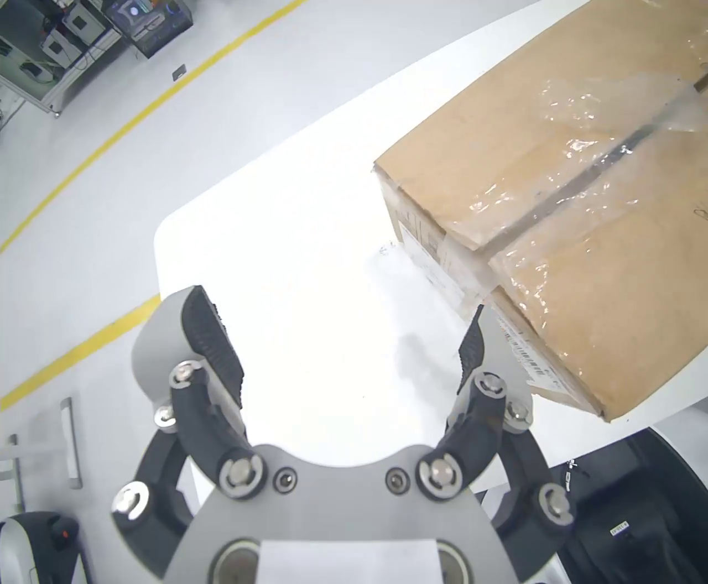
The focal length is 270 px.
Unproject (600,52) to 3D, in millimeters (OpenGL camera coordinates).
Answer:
(205, 194, -180)

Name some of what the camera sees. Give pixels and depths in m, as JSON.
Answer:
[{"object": "box", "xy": [582, 194], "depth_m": 0.164}]

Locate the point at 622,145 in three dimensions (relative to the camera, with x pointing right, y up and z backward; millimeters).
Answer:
(189, 102, -161)

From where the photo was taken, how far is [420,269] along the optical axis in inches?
14.02

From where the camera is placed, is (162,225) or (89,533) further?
(89,533)

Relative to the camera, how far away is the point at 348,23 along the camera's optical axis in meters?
1.34

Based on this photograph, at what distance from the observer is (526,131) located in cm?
18.6

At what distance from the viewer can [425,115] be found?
1.300 ft

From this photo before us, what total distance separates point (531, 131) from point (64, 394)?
2166 mm

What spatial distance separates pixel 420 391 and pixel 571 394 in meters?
0.18

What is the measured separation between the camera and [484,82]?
0.680 ft

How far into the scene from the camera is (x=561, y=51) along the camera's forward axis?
19.2 cm

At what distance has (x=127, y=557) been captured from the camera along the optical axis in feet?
3.39

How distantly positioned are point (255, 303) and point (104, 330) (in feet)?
4.89

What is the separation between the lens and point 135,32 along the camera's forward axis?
1.72 metres

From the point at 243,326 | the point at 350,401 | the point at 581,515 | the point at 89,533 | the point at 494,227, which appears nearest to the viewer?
the point at 494,227

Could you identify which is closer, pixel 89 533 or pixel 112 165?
pixel 89 533

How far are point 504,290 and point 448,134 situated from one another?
0.434 ft
